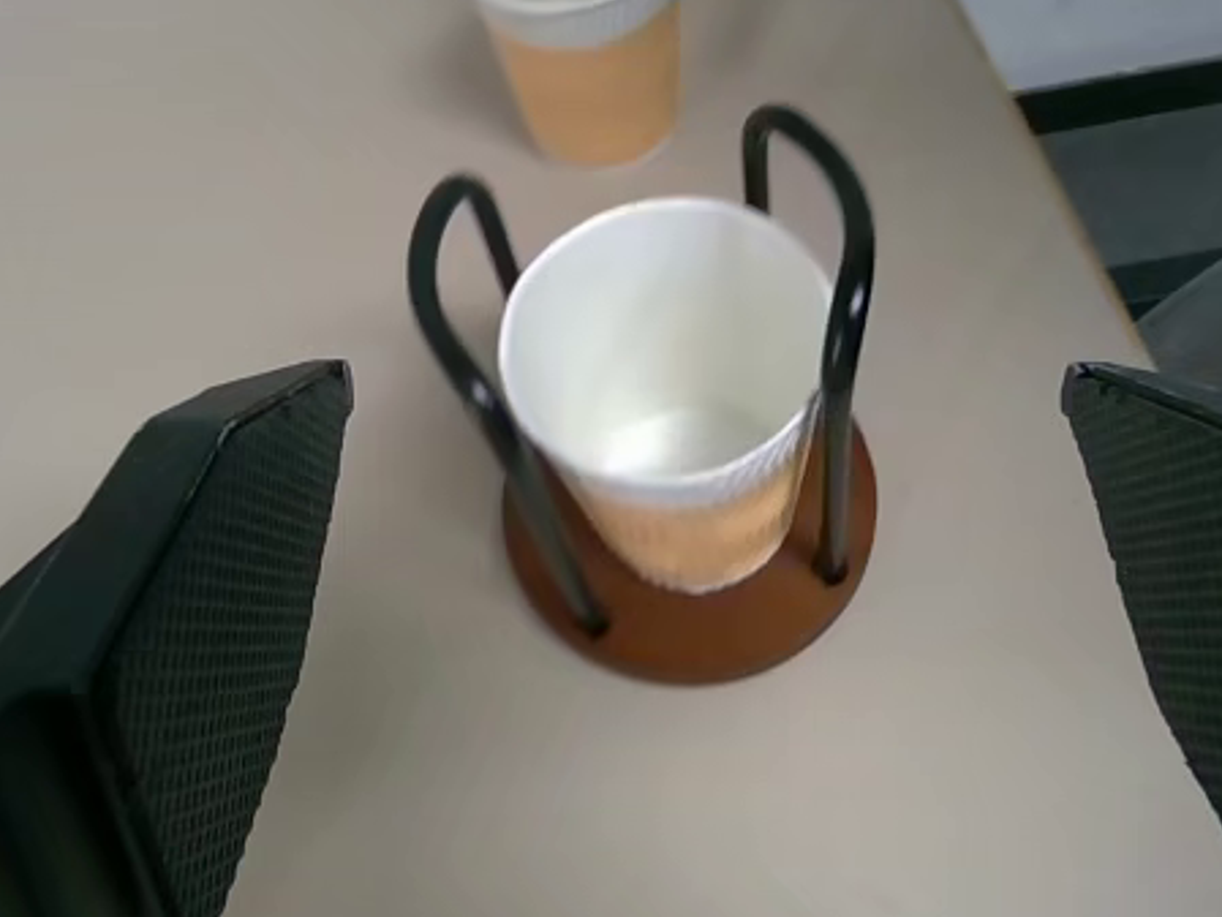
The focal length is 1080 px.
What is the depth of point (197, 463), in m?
0.073
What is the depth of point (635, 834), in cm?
26.3
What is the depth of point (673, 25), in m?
0.341
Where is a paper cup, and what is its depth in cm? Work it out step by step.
Position in the image: (583, 82)
Opposite edges: (480, 8), (675, 17)
Size in the image = sqrt((675 - 480)^2 + (17 - 8)^2) = 195 px
True size: about 6.0 cm
Depth = focal length * true size / size in the image = 1080 * 6.0 / 195 = 33.2 cm
